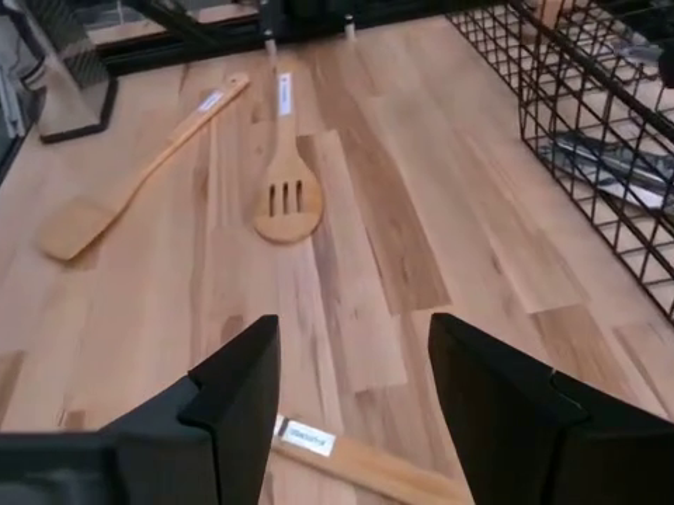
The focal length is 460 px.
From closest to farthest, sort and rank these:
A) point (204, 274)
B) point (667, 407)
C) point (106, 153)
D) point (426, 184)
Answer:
point (667, 407) < point (204, 274) < point (426, 184) < point (106, 153)

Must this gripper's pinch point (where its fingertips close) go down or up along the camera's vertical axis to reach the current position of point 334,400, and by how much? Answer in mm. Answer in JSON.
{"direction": "down", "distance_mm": 71}

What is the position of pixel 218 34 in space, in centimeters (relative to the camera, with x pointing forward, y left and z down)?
(59.6, 15.8, -28.9)

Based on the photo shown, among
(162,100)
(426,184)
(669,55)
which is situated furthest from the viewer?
(162,100)

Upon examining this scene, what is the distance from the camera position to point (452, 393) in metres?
0.092

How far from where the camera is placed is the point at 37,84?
464mm

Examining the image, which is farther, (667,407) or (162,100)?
(162,100)

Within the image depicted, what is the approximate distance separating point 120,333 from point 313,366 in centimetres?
14.7

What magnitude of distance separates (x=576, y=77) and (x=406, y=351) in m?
0.368

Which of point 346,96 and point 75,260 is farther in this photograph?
point 346,96

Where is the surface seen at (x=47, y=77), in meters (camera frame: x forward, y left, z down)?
(0.462, 0.303, -0.183)

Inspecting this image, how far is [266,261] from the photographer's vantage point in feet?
1.167

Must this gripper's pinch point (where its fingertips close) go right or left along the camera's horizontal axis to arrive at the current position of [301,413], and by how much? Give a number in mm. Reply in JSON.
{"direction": "left", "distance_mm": 28}

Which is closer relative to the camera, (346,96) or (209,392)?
(209,392)

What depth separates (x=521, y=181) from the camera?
15.22 inches

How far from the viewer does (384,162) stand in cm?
42.1

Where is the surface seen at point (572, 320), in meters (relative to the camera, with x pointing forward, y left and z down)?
(0.297, -0.151, 0.044)

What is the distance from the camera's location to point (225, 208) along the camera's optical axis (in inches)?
15.82

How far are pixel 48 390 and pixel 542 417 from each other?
33.2 centimetres

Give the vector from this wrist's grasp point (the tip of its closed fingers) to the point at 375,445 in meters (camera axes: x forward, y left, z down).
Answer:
(0.147, -0.015, 0.090)

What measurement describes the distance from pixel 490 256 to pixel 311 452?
0.188m

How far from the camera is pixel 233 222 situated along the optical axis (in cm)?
38.8

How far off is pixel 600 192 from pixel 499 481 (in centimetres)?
35.3

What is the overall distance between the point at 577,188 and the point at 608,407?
354 millimetres

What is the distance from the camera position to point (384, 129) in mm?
455

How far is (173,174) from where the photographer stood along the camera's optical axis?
443mm

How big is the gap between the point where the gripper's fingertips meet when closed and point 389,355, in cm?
19.1
